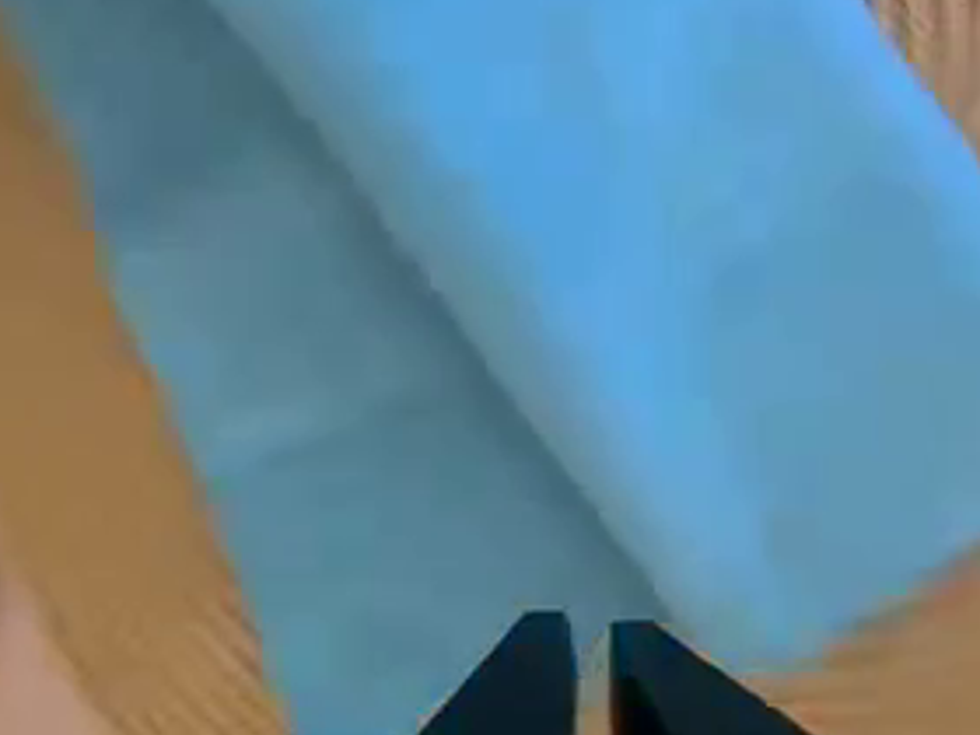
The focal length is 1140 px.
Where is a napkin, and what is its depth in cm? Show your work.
Position in the image: (558, 225)
Edges: (140, 348), (882, 36)
Span in pixels = √((882 − 140)² + (348 − 36)²) = 805 px
Physical span ≈ 15.9 cm
Depth = focal length × physical span ÷ span in pixels = 1140 × 15.9 ÷ 805 = 22.5 cm
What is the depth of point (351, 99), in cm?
22.3
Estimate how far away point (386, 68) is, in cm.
21.9
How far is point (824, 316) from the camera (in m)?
0.198
